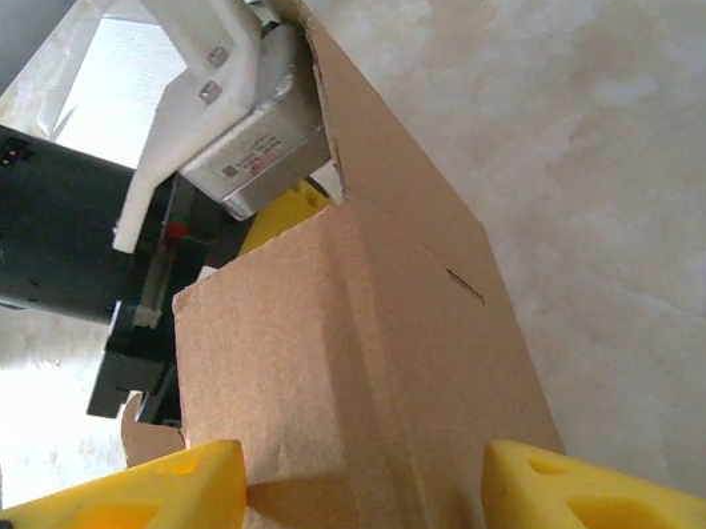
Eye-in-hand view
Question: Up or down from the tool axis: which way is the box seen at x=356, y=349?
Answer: up

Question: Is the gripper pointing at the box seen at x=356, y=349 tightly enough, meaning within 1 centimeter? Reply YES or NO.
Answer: NO

